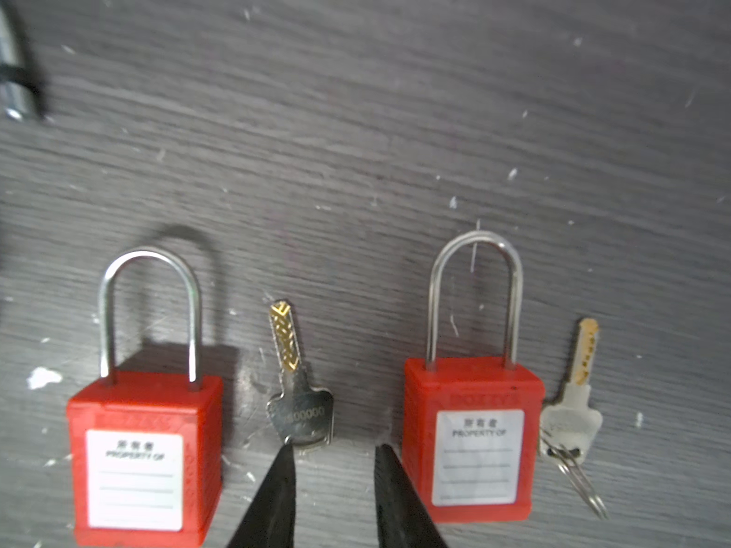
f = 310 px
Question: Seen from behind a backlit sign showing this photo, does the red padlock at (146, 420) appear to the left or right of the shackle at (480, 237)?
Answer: right

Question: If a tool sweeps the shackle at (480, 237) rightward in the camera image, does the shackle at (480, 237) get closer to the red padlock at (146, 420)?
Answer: no

